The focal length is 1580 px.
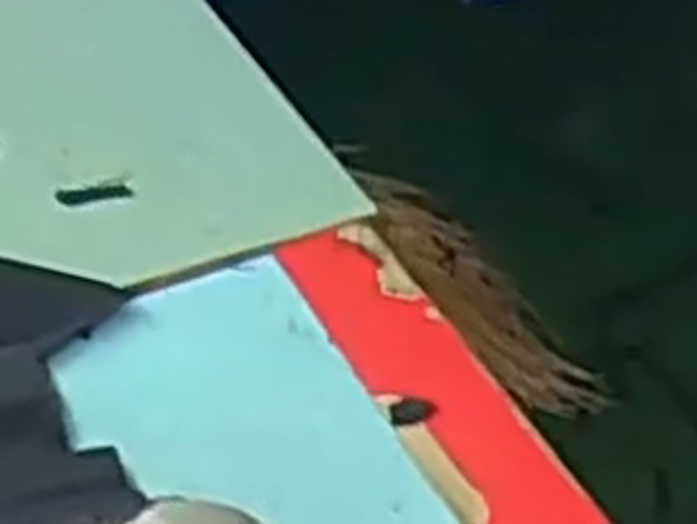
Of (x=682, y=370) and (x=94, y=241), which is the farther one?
(x=682, y=370)

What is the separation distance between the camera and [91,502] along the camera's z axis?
20.46 inches

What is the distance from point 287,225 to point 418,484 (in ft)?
0.46

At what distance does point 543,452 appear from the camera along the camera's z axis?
0.54 m

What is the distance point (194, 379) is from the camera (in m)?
0.57

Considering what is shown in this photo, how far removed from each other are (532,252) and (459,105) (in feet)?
0.68

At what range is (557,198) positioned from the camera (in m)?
1.88

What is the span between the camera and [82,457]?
20.87 inches

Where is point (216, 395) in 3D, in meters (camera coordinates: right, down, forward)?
(-0.047, 0.048, 0.560)

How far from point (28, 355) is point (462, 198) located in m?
1.34

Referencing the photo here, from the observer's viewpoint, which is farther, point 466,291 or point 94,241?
point 466,291

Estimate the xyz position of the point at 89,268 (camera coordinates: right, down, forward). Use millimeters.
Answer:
(-99, 3, 602)

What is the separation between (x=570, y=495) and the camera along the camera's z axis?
52.5 centimetres

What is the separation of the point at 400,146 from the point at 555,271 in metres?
0.24

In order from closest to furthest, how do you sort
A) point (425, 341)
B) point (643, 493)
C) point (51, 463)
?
point (51, 463)
point (425, 341)
point (643, 493)

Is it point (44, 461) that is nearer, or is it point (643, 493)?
point (44, 461)

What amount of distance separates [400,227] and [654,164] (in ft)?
1.67

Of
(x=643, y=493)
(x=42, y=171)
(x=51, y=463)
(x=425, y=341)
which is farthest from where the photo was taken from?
(x=643, y=493)

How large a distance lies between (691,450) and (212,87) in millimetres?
1004

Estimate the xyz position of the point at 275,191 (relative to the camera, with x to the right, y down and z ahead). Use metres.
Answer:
(-0.030, -0.029, 0.646)

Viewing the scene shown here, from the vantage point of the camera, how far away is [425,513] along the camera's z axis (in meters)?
0.53

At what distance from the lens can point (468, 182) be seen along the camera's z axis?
187.3cm

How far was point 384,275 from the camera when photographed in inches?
24.14
